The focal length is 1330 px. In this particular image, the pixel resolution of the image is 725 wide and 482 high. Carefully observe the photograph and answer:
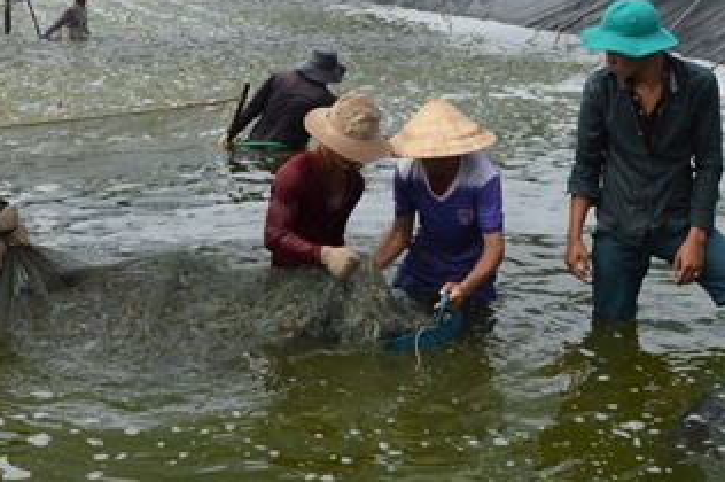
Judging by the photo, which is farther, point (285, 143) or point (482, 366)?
point (285, 143)

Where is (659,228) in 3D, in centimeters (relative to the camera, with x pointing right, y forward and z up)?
(116, 538, 5)

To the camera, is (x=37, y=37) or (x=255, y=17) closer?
(x=37, y=37)

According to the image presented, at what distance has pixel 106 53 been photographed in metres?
17.7

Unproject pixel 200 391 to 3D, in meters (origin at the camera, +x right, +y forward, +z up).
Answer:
(-0.64, 5.20, -0.59)

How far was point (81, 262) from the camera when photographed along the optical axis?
19.5 ft

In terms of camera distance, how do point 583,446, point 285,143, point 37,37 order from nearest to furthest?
1. point 583,446
2. point 285,143
3. point 37,37

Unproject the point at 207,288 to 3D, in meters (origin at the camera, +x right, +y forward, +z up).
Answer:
(-0.67, 5.70, -0.20)

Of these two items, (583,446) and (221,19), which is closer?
(583,446)

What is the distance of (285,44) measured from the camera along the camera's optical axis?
1896cm

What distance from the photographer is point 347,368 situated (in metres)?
5.46

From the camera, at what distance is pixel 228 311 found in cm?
556

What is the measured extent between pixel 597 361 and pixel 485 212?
0.87 m

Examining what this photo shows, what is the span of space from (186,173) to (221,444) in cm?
540

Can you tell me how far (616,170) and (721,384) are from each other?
36.8 inches

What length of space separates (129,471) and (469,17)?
1968cm

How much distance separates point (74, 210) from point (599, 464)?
4847 mm

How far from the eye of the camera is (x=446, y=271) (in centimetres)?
563

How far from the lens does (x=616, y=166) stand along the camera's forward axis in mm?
5455

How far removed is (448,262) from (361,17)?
1833 cm

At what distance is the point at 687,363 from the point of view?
18.7 ft

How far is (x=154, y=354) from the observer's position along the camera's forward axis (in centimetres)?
541

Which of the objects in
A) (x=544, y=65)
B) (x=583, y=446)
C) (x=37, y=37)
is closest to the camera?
(x=583, y=446)
